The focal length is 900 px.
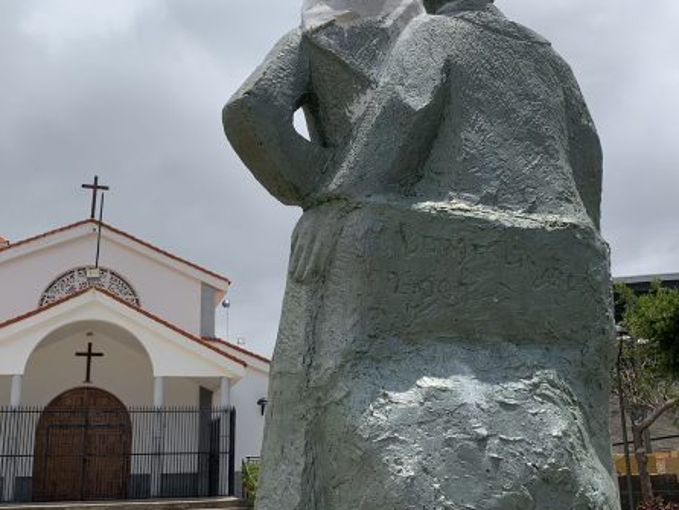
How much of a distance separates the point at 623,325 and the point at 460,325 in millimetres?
13861

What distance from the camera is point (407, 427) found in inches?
110

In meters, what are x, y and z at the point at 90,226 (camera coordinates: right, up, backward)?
(-6.41, 0.75, -23.67)

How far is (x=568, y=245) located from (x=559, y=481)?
33.2 inches

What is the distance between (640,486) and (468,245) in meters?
21.2

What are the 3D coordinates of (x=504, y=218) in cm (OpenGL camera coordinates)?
(58, 13, -312)

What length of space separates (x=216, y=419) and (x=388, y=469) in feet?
56.8

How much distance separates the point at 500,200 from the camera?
3.18 meters

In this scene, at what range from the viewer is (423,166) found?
3.26 meters

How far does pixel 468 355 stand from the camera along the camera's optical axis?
3.01 m

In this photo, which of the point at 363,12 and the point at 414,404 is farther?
the point at 363,12

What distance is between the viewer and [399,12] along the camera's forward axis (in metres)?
3.66

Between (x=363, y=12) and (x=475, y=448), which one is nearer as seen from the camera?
(x=475, y=448)

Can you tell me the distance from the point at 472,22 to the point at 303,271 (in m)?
1.15

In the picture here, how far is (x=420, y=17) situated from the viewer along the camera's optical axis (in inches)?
136

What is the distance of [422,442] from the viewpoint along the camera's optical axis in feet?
9.06

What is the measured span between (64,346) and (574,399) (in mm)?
20223

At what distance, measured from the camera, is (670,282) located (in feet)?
114

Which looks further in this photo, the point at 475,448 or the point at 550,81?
the point at 550,81

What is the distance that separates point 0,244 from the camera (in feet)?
110

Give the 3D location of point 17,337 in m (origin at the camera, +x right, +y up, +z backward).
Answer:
(-6.50, -1.66, -18.61)
